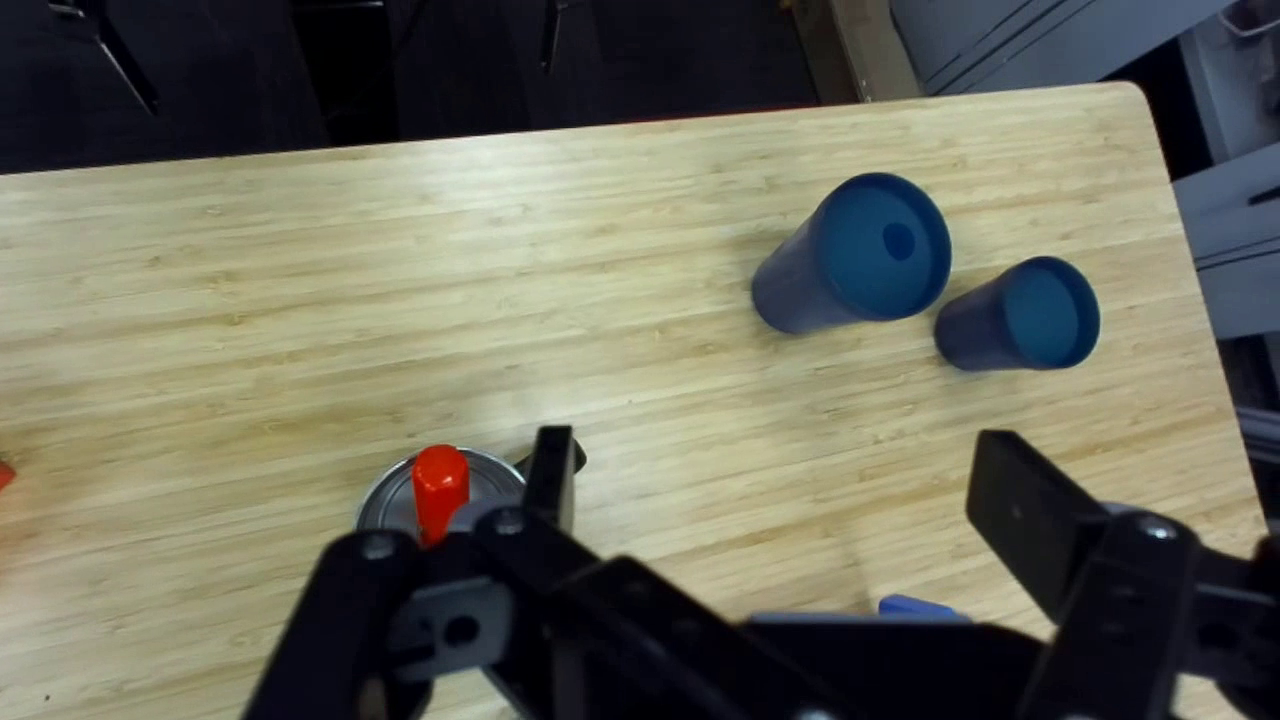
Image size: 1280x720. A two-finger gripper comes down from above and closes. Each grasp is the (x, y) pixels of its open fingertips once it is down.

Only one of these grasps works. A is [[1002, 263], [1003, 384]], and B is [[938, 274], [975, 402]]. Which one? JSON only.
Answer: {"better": "A", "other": "slips"}

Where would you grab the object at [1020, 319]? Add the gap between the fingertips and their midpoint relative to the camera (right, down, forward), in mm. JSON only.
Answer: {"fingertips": [[995, 261], [1033, 384]], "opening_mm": 90, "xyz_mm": [262, -29, 515]}

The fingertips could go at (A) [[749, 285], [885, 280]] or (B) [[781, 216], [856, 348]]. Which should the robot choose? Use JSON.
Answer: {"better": "B", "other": "finger_hits_object"}

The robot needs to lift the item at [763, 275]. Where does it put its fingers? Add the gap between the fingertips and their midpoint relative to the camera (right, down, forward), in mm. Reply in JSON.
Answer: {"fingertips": [[781, 230], [883, 339]], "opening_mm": 90, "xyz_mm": [114, -47, 435]}

